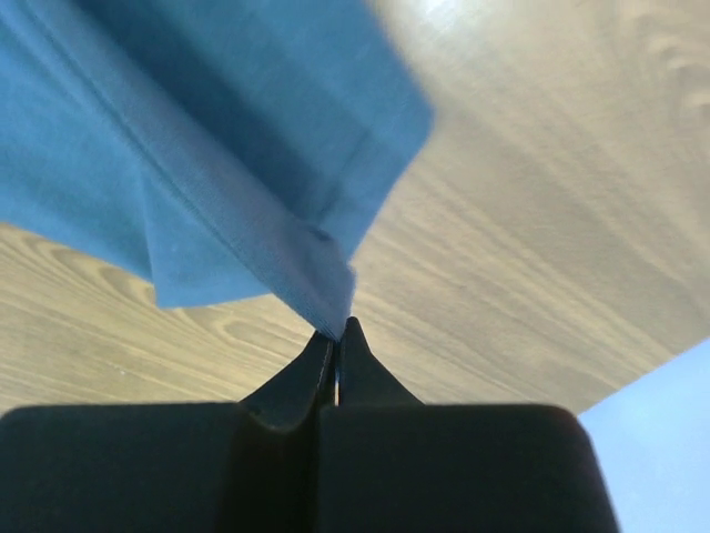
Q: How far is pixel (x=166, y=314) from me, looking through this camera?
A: about 0.222 m
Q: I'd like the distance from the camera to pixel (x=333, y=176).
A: about 0.180 m
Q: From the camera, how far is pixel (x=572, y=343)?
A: about 0.262 m
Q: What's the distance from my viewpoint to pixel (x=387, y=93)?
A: about 0.161 m
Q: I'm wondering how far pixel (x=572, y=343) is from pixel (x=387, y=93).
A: about 0.190 m
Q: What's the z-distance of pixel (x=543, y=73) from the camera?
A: about 0.162 m
